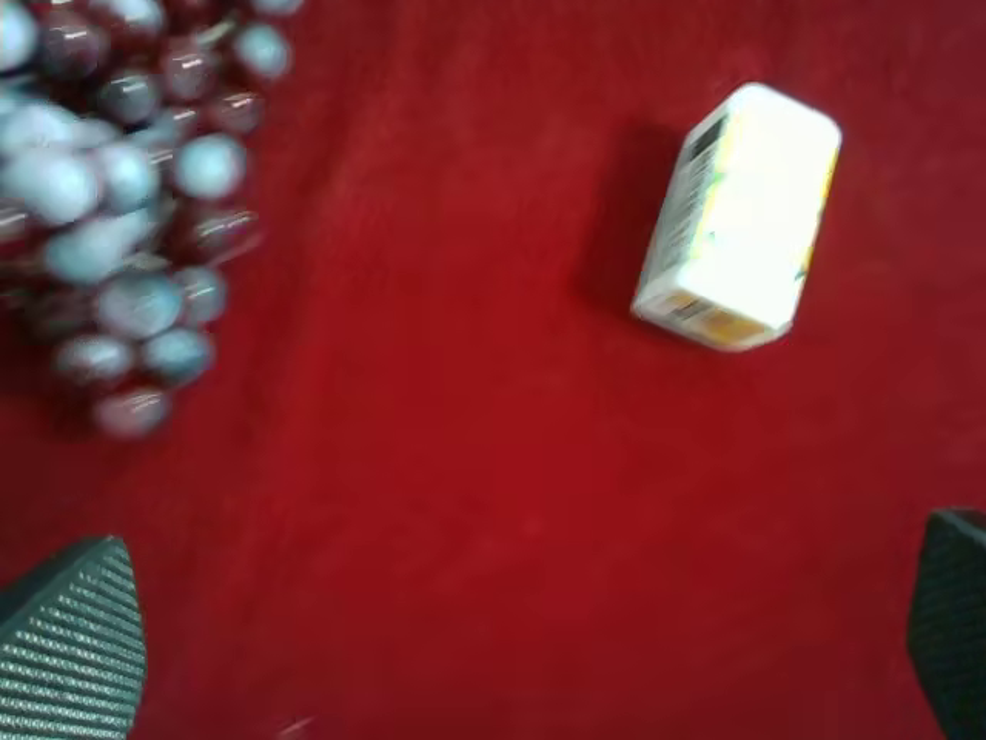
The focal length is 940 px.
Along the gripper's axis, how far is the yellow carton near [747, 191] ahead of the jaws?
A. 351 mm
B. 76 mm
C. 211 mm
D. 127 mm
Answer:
C
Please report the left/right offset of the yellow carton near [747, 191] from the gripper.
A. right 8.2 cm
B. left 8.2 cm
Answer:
A
